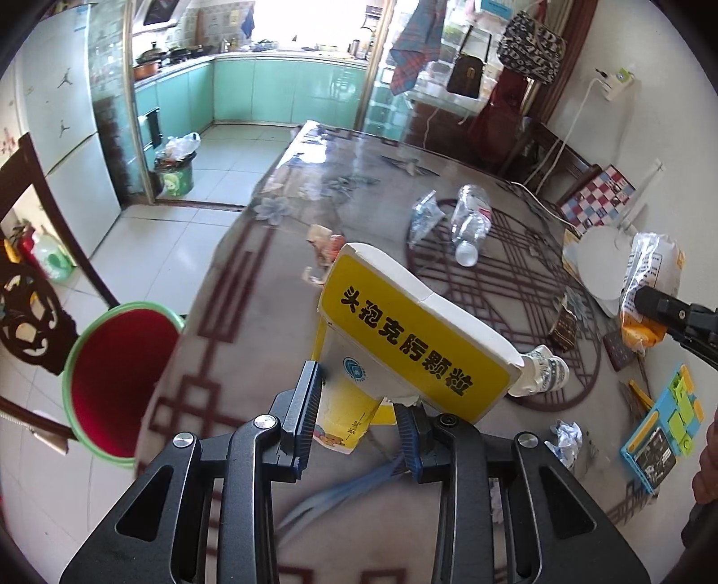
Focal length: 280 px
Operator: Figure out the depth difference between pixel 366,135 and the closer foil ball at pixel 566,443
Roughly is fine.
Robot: Roughly 42 cm farther from the camera.
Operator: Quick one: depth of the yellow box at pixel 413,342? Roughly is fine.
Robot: Its depth is about 9 cm.
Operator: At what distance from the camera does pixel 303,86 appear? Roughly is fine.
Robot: Estimated at 189 cm.
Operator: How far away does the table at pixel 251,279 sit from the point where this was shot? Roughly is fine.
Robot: 30 cm or so.
